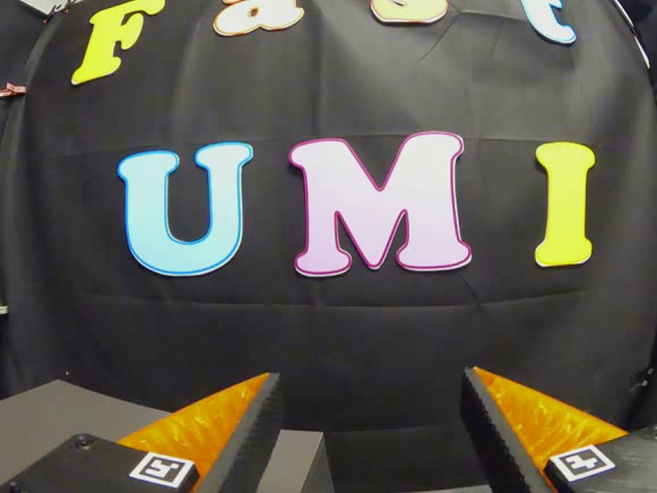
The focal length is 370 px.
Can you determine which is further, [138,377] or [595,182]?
[138,377]

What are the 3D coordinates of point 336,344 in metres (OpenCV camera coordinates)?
(0.013, 0.238, 0.761)

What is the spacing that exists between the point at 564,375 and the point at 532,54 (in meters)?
0.910

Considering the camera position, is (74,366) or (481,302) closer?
(481,302)

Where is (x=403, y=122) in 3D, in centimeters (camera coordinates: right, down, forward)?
(15.5, -30.3, 73.7)

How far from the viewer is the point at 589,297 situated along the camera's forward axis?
69.3cm

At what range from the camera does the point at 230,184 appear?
0.773 metres

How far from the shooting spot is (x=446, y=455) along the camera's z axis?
2.407 feet

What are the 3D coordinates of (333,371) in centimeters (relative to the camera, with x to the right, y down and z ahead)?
(0.4, 31.1, 76.4)

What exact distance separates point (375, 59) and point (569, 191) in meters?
0.562

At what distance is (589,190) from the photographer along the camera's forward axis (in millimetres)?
694

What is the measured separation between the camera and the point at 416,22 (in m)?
0.723

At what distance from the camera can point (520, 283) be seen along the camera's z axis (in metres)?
0.715

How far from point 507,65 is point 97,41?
1149 millimetres

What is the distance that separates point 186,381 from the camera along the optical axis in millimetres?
800

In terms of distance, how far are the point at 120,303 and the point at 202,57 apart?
71.8cm

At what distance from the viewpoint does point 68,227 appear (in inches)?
31.92

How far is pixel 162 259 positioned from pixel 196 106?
409 millimetres

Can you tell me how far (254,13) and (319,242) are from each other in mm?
697

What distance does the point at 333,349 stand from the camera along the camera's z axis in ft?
2.502
